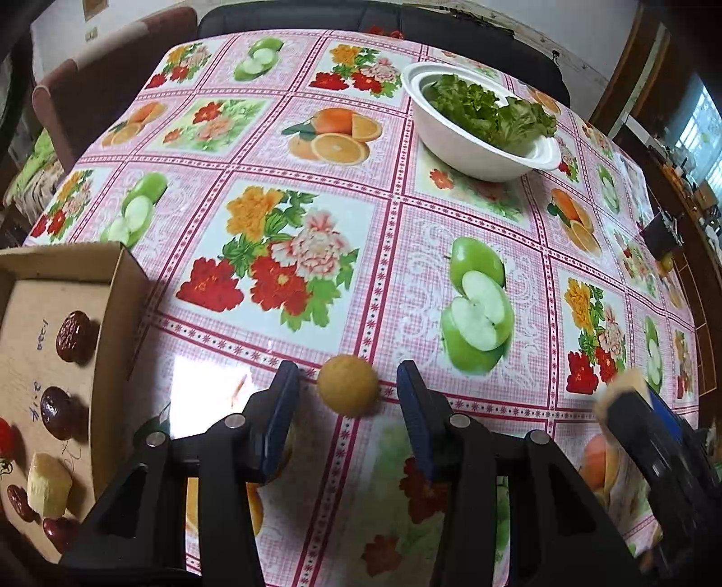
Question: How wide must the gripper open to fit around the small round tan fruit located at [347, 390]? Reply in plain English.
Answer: I'd put it at 2.8 cm.

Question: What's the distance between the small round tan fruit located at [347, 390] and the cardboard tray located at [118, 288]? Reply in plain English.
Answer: approx 11.9 cm

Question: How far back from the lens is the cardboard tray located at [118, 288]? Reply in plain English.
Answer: That's 10.1 cm.

